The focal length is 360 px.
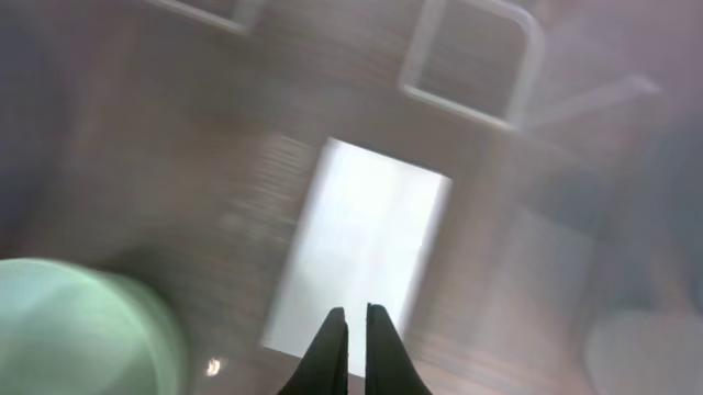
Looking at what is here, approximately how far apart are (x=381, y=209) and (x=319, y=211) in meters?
0.037

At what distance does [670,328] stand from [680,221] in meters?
0.067

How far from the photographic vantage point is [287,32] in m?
0.218

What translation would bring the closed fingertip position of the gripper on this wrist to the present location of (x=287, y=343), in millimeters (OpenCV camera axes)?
(-35, 49, 107)

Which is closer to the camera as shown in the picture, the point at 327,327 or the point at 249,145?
the point at 327,327

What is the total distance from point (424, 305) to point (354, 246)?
0.177ft

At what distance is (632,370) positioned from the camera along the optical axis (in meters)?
0.212

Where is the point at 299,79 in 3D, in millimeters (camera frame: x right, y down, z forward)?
(-30, -71, 216)

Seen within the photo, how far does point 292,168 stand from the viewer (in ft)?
0.692

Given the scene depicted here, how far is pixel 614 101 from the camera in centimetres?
22.8

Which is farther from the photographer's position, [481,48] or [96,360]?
[481,48]

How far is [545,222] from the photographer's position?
217 mm

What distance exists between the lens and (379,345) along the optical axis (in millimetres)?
71

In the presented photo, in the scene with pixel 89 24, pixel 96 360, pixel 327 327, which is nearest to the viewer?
pixel 327 327

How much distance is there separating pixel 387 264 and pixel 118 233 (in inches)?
6.13

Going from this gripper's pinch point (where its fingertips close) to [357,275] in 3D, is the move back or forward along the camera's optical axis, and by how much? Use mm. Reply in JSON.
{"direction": "forward", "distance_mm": 113}

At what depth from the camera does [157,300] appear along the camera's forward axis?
19.6 cm

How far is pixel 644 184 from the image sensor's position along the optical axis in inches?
8.79

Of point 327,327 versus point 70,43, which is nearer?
point 327,327

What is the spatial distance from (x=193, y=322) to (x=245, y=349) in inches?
1.30

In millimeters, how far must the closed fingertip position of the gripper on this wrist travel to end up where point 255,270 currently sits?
123

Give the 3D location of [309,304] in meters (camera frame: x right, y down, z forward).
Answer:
(-0.022, 0.062, 0.205)

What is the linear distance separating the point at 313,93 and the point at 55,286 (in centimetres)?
17.4

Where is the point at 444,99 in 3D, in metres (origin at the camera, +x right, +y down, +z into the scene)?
(0.059, -0.060, 0.220)

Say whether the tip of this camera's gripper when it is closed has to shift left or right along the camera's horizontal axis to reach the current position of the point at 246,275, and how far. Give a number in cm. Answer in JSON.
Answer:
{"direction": "left", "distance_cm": 5.8}

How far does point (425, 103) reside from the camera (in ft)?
0.718

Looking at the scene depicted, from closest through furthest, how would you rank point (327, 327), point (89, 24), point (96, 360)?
point (327, 327) < point (96, 360) < point (89, 24)
